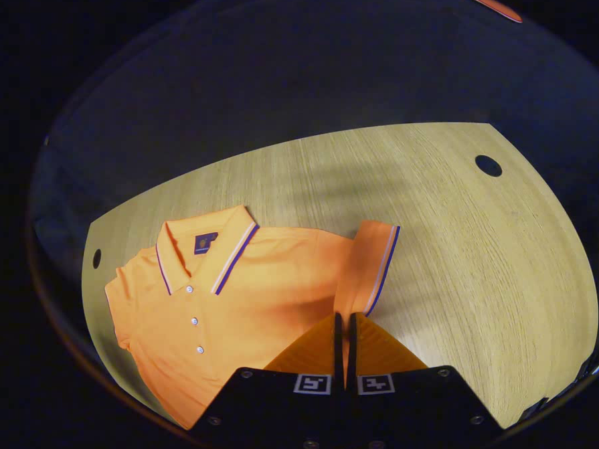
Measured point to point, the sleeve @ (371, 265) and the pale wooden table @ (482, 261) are 15.5 cm apart.
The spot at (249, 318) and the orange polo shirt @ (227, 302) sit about 3.5 cm from each other.
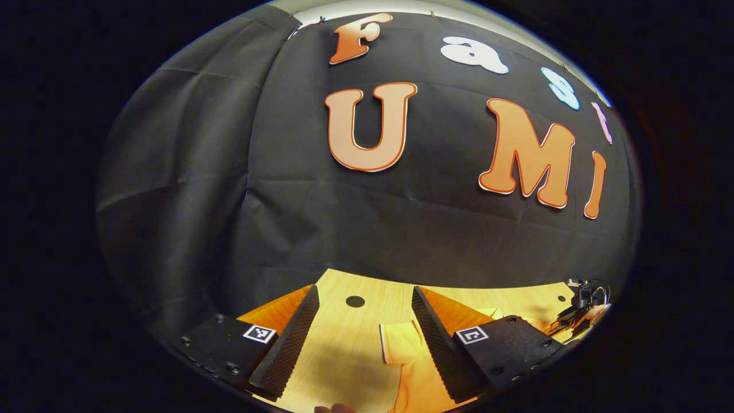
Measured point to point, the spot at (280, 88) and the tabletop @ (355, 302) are 82.1 cm apart.
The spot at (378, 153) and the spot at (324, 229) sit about 33.0 cm from each other.
